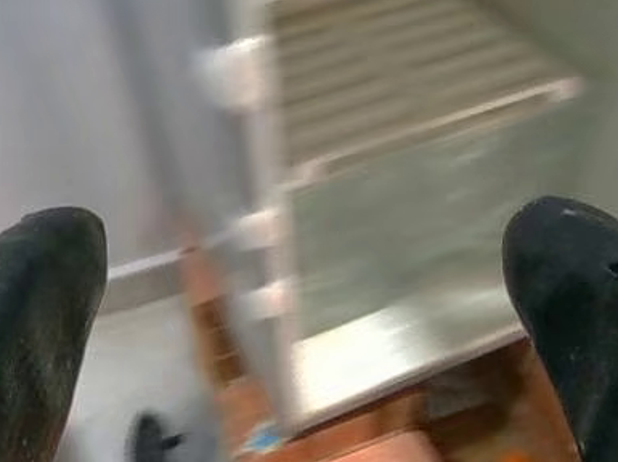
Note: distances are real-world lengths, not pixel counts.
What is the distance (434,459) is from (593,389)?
27.93 inches

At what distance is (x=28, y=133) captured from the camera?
0.818m

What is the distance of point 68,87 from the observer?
802 mm

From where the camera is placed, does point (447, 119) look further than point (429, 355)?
No

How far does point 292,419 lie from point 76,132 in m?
0.474

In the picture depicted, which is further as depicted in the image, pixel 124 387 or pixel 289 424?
pixel 124 387

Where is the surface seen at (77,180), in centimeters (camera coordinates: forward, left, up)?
(87.9, 32.1, 7.0)

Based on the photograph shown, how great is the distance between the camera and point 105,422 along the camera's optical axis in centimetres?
91.7

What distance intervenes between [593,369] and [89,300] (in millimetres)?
68

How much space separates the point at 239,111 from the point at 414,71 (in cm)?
30.6

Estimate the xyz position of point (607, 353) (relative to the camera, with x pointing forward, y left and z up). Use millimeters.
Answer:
(76, -34, -14)

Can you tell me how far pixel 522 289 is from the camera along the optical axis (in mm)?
98

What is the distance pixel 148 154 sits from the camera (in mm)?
892

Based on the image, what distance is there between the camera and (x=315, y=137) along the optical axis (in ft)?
1.867

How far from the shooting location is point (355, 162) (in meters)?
0.549

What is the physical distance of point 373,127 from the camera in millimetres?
574

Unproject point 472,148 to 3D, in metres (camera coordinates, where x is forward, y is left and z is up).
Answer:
(0.596, -0.148, 0.075)

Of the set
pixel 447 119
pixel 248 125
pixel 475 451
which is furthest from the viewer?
pixel 475 451

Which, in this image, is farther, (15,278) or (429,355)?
(429,355)

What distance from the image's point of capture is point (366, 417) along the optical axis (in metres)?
0.685

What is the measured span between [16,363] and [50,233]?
2.2 centimetres

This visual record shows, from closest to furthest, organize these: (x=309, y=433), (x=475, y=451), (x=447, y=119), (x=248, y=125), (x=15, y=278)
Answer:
1. (x=15, y=278)
2. (x=248, y=125)
3. (x=447, y=119)
4. (x=309, y=433)
5. (x=475, y=451)

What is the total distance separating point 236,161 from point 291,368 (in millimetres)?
240
